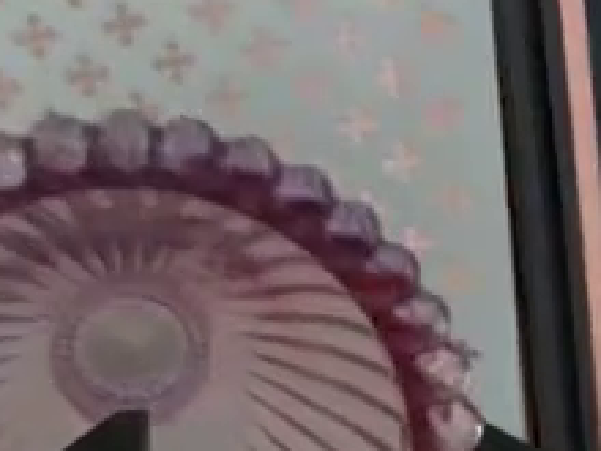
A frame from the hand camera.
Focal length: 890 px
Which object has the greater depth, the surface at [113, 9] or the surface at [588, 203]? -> surface at [588, 203]
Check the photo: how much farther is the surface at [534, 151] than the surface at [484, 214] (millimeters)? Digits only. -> 100
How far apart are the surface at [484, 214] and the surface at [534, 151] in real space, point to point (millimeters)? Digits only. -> 107
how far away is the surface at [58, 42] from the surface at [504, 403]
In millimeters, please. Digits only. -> 116
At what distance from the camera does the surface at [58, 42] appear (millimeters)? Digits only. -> 163
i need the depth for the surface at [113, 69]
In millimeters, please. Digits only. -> 165
